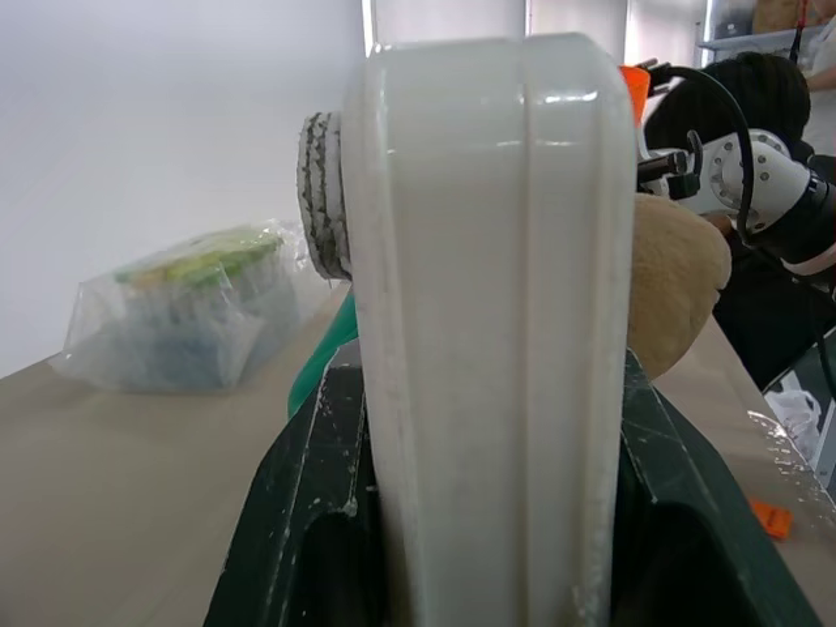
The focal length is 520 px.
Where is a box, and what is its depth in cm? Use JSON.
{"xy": [483, 328], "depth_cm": 5.7}
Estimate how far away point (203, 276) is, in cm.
51.8
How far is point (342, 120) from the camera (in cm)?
6.0
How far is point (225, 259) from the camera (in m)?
0.556
